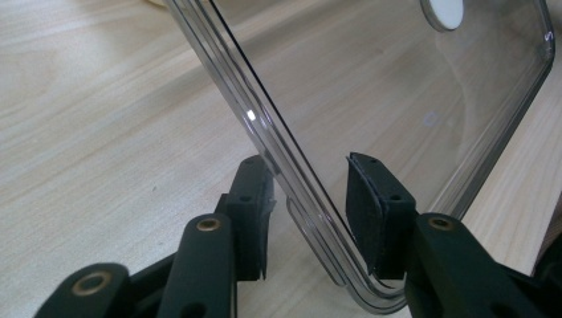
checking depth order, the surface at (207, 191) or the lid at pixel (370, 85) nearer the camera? The surface at (207, 191) is in front.
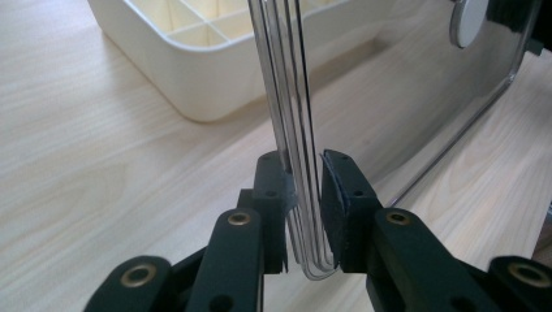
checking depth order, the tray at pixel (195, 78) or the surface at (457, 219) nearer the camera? The tray at pixel (195, 78) is in front.
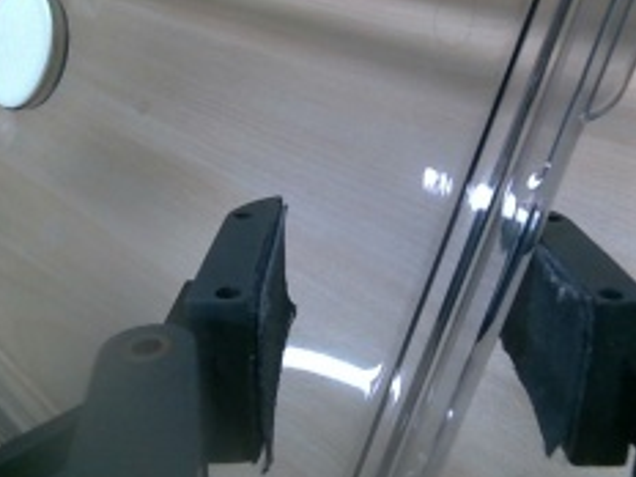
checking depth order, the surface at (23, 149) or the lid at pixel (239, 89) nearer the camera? The lid at pixel (239, 89) is in front.
